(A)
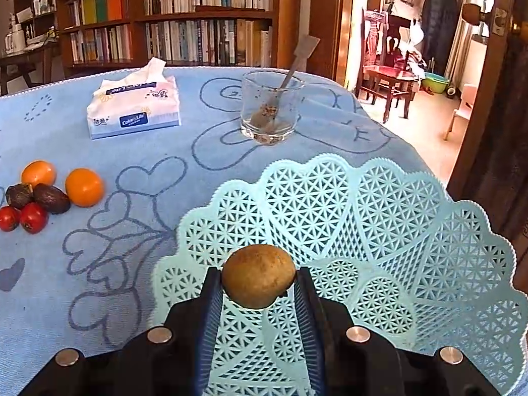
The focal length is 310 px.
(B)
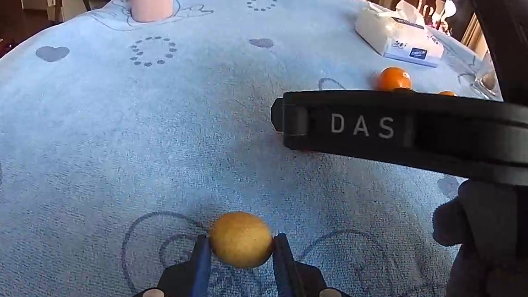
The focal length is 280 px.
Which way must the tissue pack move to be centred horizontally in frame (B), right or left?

left

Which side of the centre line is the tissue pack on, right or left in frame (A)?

left

